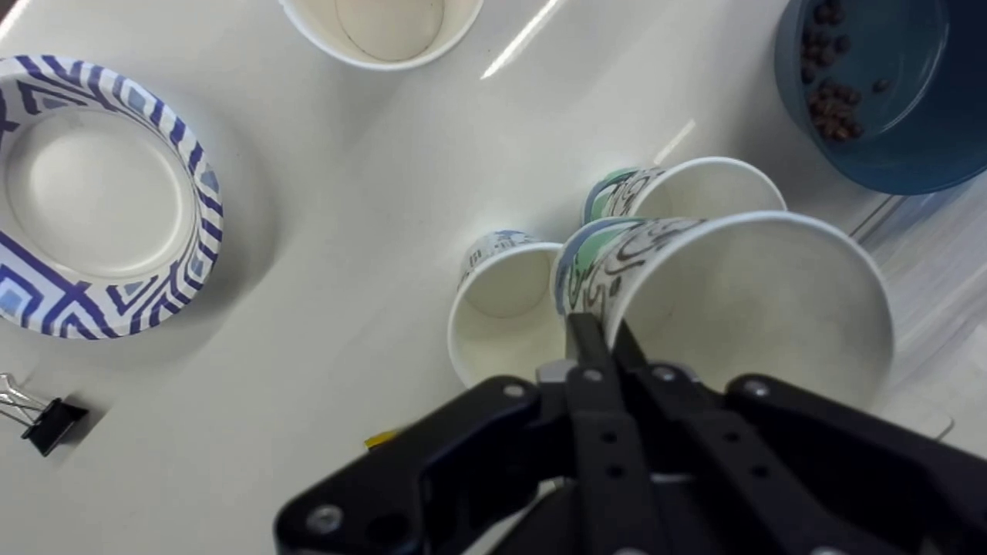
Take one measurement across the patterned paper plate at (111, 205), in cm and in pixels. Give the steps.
Physical size ≈ 14.5 cm
Opposite edges: (111, 71), (111, 337)
Size in the image = 337 − 71 = 266 px
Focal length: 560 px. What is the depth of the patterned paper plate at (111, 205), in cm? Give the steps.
Depth = focal length × physical size / size in the image = 560 × 14.5 / 266 = 30.5 cm
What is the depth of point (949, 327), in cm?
32.1
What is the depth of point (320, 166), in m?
0.35
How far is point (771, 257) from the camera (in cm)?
17.4
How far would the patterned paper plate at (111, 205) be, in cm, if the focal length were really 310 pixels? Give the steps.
Depth = focal length × physical size / size in the image = 310 × 14.5 / 266 = 16.9 cm
